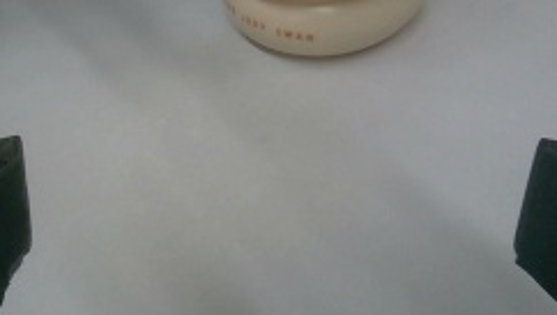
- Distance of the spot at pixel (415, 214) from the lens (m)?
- 0.191 metres
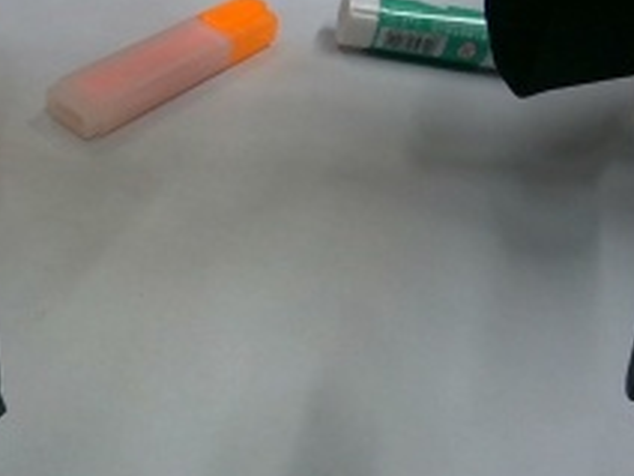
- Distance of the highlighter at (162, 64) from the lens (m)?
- 0.252 metres
